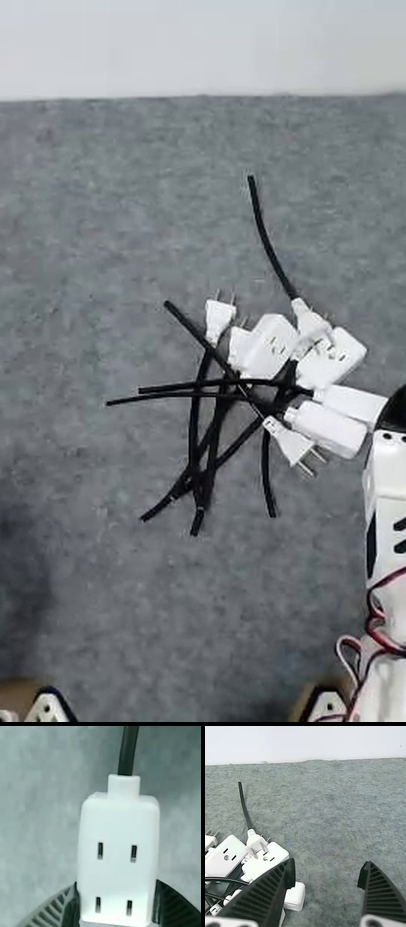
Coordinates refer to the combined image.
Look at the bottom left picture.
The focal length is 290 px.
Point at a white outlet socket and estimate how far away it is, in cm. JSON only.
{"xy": [119, 849], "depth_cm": 10.9}
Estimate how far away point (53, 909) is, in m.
0.107
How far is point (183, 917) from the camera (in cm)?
10.3
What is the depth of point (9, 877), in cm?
19.3
